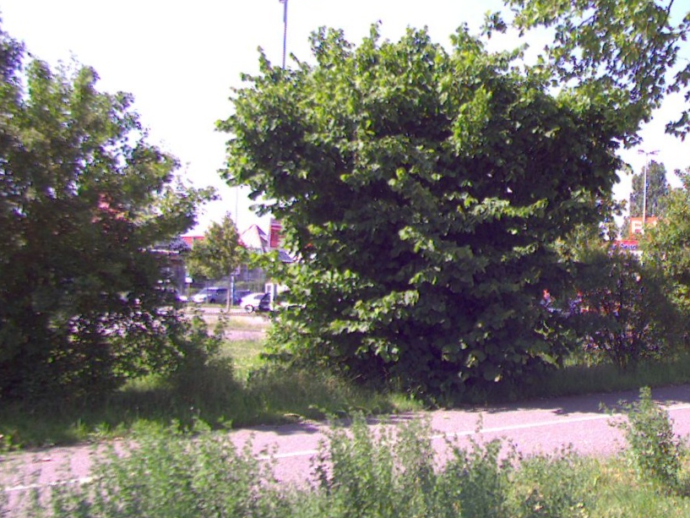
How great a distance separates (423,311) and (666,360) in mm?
5952

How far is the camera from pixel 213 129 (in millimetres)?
11088

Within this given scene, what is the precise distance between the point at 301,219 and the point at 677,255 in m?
8.21

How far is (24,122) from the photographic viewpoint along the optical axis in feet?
31.7

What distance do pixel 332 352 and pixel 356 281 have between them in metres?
0.93

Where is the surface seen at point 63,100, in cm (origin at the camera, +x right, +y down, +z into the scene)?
(-295, -163, 989)

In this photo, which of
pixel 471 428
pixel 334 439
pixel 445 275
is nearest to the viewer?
pixel 334 439

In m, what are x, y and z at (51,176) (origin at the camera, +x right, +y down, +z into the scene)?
(-3.20, -0.88, 10.26)

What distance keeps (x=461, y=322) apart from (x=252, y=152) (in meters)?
3.38

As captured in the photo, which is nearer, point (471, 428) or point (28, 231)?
point (471, 428)

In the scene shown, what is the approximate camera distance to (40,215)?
30.9 ft

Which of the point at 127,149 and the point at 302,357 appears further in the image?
the point at 302,357

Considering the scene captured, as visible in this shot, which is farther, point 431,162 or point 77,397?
point 431,162

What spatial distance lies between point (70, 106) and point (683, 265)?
1136 centimetres

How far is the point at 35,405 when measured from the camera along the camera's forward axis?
965 cm

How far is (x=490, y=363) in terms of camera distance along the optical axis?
10984 mm

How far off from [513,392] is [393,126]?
397 centimetres

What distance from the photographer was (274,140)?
36.3 ft

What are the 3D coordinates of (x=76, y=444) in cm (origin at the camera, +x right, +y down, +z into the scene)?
(-248, 170, 850)

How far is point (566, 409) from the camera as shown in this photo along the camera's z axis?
10.2 m

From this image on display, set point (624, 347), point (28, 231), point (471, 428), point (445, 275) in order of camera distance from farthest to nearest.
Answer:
point (624, 347), point (445, 275), point (28, 231), point (471, 428)

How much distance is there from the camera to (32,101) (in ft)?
31.4

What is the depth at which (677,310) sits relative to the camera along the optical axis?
16.1 metres
